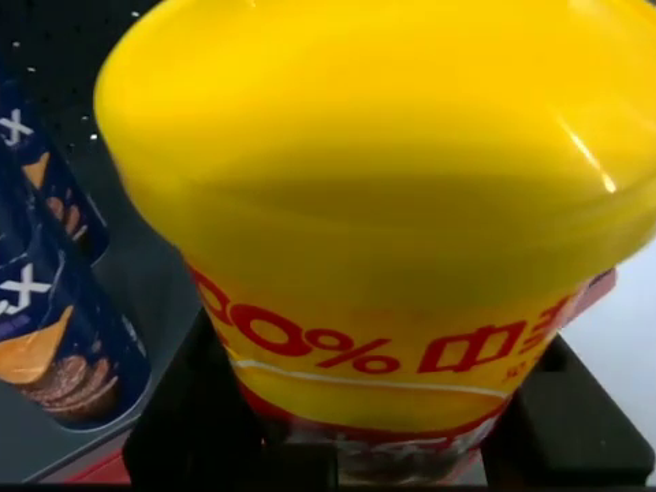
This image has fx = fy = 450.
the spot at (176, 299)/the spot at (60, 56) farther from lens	spot at (60, 56)
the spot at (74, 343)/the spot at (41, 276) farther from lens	spot at (74, 343)
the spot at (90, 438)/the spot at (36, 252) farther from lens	spot at (90, 438)
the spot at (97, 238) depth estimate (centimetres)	33
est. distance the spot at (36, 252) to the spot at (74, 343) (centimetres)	5
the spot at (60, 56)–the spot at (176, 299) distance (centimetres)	25
